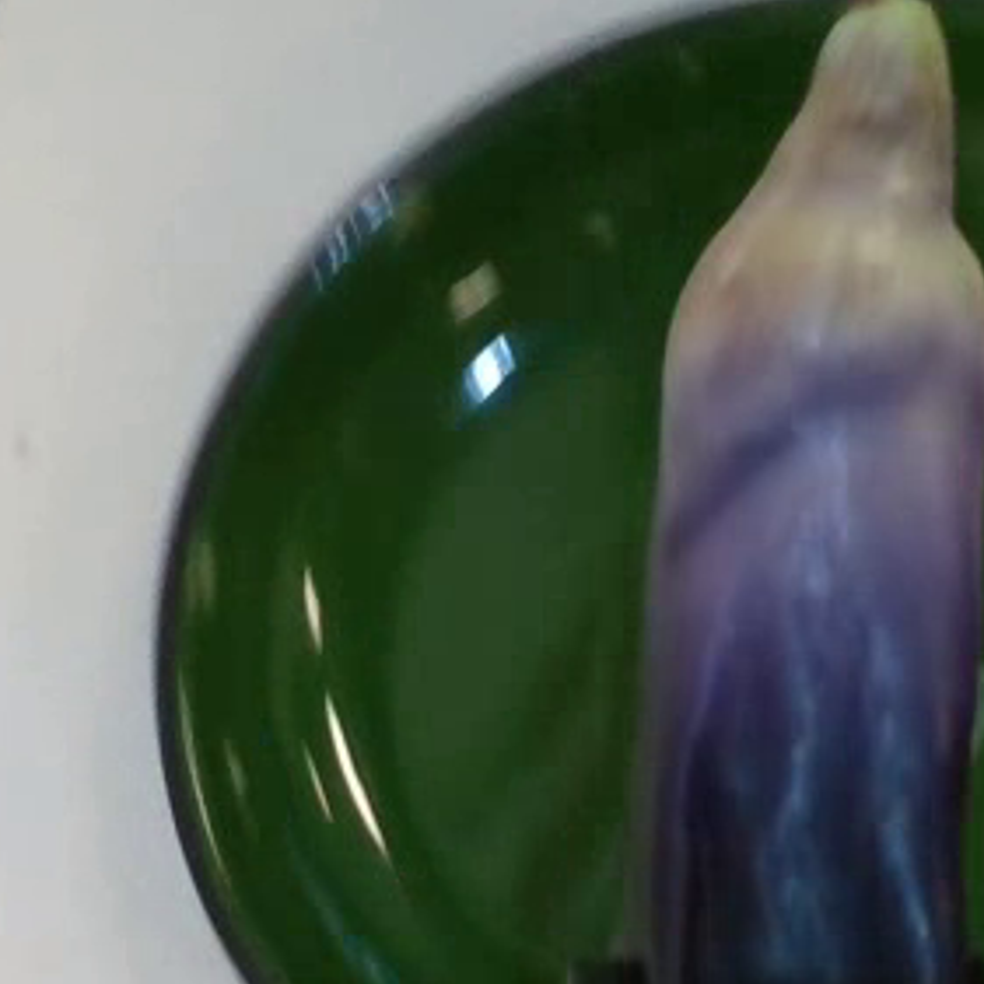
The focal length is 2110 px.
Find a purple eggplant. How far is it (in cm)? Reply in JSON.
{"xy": [814, 562], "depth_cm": 15.2}
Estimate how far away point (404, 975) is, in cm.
37.4
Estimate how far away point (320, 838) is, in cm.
38.2
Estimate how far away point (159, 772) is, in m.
0.406
